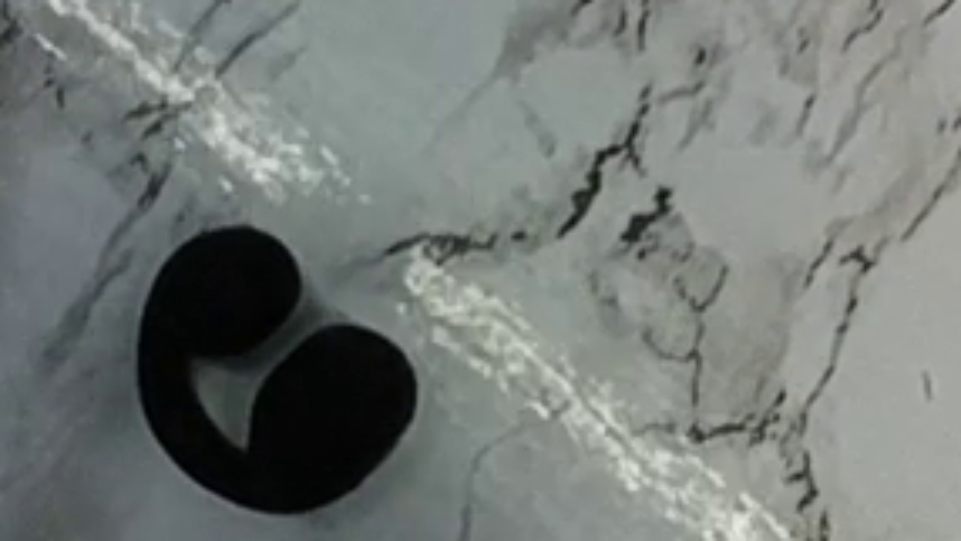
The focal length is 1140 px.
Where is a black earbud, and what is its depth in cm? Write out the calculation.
Location: (330, 408)
Edges: (154, 286), (366, 478)
Size in pixels = √((366 − 154)² + (478 − 286)²) = 286 px
Real size ≈ 2.6 cm
Depth = focal length × real size / size in pixels = 1140 × 2.6 / 286 = 10.4 cm
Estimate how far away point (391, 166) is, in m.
0.110
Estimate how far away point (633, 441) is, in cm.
11.1
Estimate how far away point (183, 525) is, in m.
0.103
